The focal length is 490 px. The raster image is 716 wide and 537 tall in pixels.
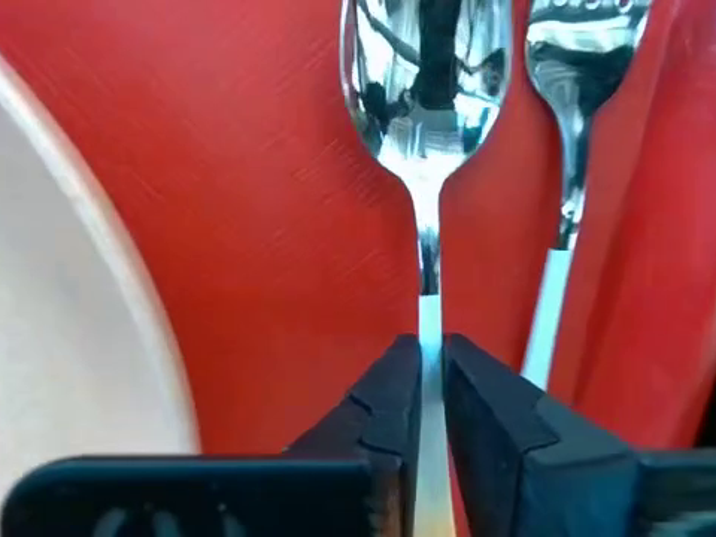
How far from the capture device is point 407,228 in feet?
0.36

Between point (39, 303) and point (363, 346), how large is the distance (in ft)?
0.25

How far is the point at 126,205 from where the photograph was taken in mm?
113

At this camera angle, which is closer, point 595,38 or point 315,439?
point 315,439

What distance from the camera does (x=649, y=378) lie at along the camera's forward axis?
12.2cm

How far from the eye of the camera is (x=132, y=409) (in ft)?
0.40

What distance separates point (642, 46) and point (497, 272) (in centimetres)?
5.9

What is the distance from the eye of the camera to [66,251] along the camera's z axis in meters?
0.11

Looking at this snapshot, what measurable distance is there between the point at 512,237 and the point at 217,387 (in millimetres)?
83

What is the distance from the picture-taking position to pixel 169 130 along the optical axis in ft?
0.36

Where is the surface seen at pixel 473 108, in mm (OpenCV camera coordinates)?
(23, -31, 92)

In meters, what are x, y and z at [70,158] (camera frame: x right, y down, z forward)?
(-0.059, -0.023, 0.104)

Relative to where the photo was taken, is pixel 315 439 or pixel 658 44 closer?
pixel 315 439

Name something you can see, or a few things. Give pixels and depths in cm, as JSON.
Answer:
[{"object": "spoon", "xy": [422, 90], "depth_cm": 9.1}, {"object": "fork", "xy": [579, 75], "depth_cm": 9.5}]

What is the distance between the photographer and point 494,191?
0.11 meters

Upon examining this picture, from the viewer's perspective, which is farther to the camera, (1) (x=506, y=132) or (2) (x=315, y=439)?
(1) (x=506, y=132)

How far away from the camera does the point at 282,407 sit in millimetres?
128
